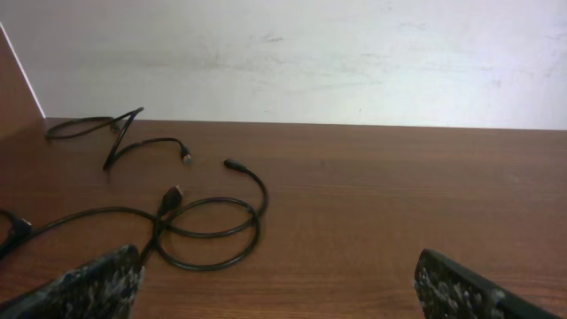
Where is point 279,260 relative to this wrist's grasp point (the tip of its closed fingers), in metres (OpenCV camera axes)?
(-0.004, 0.073, 0.213)

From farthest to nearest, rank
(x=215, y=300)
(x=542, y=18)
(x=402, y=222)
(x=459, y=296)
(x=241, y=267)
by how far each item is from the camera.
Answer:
(x=542, y=18), (x=402, y=222), (x=241, y=267), (x=215, y=300), (x=459, y=296)

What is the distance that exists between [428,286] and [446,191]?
0.381m

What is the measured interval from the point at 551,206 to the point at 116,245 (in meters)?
0.564

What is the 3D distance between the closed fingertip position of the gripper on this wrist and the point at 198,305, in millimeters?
208

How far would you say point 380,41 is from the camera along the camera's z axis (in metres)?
0.536

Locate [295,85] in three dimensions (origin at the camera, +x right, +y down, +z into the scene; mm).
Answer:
(23, -151, 581)

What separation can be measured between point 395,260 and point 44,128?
27.14 inches

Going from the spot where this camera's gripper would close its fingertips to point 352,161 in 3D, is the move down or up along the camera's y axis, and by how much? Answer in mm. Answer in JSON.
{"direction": "up", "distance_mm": 31}

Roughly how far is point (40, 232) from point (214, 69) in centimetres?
38.4

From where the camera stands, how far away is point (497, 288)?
0.068 meters

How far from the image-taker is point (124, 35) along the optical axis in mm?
541

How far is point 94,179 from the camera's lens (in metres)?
0.432

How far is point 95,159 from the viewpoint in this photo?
0.484 meters

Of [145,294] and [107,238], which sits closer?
[145,294]

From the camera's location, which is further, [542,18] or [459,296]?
[542,18]

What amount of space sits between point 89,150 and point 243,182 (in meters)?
0.300

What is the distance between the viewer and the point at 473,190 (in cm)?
42.4

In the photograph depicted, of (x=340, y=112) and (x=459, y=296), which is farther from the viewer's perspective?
(x=340, y=112)

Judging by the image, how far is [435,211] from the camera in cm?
38.0

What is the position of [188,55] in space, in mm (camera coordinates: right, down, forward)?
(-186, -203, 557)

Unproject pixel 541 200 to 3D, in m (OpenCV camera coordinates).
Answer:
(0.367, 0.058, 0.405)

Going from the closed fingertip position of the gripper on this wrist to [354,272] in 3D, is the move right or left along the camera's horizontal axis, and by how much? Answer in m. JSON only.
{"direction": "right", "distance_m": 0.074}

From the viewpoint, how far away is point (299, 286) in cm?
28.0

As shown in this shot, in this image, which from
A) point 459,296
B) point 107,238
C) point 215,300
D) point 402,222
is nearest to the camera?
point 459,296

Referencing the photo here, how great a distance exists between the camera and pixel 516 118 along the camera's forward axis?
1.987 feet

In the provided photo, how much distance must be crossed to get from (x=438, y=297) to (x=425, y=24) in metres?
0.564
